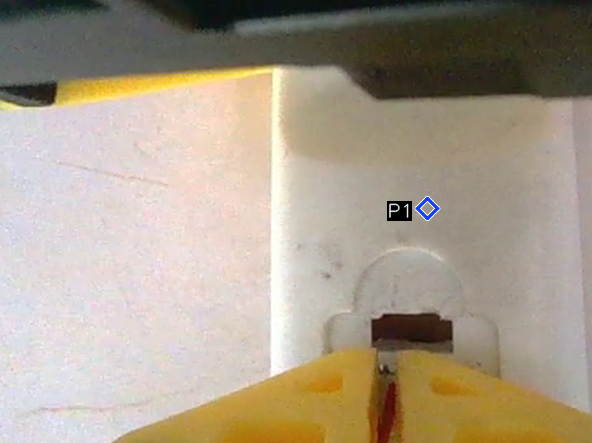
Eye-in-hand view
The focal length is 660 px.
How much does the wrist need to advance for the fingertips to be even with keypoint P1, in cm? 1.2
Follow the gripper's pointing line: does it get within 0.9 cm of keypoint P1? No.
